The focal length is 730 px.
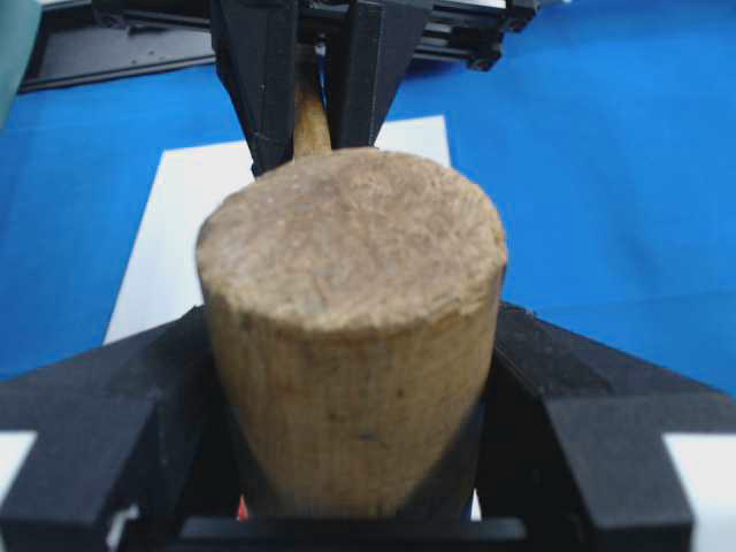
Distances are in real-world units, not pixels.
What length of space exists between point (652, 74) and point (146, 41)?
19.18 inches

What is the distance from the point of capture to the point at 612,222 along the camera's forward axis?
471mm

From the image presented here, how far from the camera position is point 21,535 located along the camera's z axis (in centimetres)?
8.4

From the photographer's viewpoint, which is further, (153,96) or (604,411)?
(153,96)

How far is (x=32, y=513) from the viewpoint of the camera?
0.285ft

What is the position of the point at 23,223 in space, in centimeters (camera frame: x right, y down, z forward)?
(-25.6, -3.7, 56.2)

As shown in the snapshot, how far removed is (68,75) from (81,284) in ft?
1.018

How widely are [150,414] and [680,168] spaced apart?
1.558 ft

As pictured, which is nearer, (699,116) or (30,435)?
(30,435)

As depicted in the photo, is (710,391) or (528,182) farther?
(528,182)

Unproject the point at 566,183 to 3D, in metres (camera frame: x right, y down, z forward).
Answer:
(0.145, -0.061, 0.503)

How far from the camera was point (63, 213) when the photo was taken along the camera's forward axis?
0.564 meters

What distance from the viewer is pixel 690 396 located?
0.305 feet

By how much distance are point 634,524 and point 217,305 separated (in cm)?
5.8

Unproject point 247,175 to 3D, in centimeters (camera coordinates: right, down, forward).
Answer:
(-8.2, -7.4, 55.9)

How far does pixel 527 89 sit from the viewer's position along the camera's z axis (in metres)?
0.584

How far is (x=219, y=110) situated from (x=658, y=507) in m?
0.590

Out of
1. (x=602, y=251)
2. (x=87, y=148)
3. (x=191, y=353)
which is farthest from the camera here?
(x=87, y=148)

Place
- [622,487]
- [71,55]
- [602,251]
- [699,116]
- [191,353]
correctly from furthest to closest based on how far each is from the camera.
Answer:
[71,55]
[699,116]
[602,251]
[191,353]
[622,487]

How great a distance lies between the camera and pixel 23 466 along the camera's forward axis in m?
0.090

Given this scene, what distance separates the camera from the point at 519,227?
18.93 inches

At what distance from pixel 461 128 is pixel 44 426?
1.641ft

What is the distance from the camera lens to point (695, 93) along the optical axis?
1.797ft
